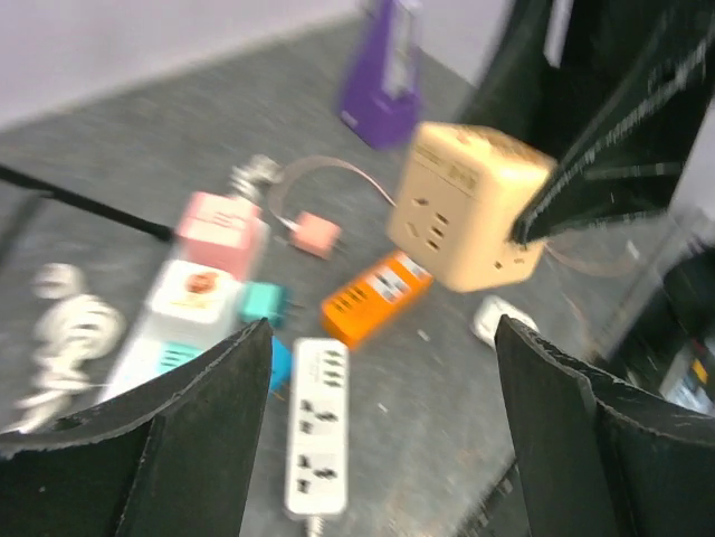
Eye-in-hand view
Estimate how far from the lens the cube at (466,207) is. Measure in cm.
18.8 cm
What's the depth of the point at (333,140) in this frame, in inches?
27.8 in
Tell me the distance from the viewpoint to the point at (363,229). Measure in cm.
61.4 cm
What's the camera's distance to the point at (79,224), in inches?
22.0 in
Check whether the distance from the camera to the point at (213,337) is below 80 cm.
yep
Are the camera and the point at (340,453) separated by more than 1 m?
nope
